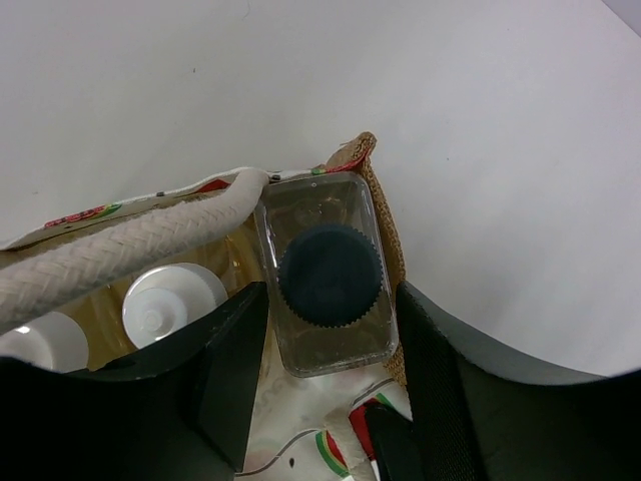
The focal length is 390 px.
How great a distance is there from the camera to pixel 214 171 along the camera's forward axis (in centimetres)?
30.5

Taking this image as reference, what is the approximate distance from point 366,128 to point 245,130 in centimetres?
9.6

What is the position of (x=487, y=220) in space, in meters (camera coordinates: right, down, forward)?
(0.133, -0.017, 0.320)

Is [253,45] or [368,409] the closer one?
[368,409]

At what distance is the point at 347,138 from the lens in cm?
31.5

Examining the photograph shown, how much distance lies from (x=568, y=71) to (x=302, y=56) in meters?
0.229

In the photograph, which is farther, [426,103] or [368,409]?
[426,103]

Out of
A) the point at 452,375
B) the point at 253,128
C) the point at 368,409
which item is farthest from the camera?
the point at 253,128

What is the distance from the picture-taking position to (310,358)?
141 mm

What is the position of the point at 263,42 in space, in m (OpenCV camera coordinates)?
(-0.050, -0.160, 0.314)

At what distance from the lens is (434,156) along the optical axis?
32.0 centimetres

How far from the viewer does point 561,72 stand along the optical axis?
0.333m

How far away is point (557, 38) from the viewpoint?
0.335 meters

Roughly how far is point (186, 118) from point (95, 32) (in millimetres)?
98

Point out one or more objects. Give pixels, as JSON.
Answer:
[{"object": "clear squarish bottle", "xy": [331, 276]}, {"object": "white rope handle", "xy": [130, 246]}]

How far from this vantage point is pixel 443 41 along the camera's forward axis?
32.6 cm

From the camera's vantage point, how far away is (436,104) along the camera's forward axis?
322 millimetres

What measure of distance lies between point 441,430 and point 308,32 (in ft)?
1.038
